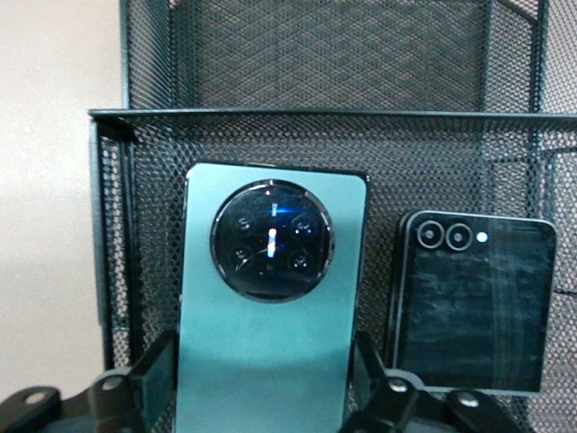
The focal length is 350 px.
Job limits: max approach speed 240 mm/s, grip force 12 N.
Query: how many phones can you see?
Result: There are two phones.
Query: For this image, determine the depth of the dark green phone at (x=270, y=325). [centimeters]
Result: 13.7
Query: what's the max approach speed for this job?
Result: The max approach speed is 240 mm/s.
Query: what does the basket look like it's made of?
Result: Black metal mesh.
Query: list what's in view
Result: Two phones, a black mesh basket or organizer, the black gripper jaws and a pale surface at the left.
